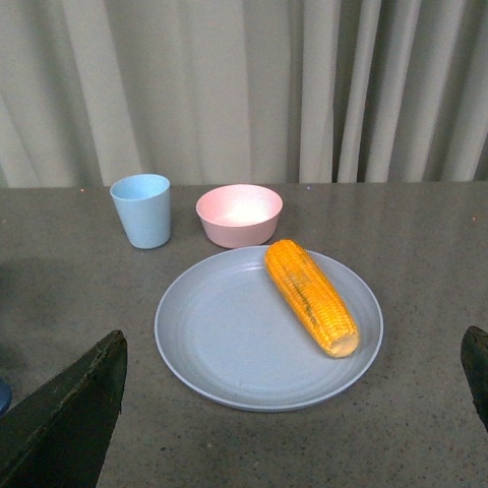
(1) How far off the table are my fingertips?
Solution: 233 mm
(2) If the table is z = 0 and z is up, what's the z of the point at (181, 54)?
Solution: 214 mm
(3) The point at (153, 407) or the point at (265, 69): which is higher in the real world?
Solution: the point at (265, 69)
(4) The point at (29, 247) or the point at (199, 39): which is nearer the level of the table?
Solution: the point at (29, 247)
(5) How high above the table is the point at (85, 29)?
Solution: 254 mm
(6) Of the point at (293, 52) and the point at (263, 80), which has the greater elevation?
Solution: the point at (293, 52)
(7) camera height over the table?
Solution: 307 mm
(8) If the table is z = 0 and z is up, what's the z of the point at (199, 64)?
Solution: 203 mm
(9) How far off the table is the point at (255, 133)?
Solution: 95 mm
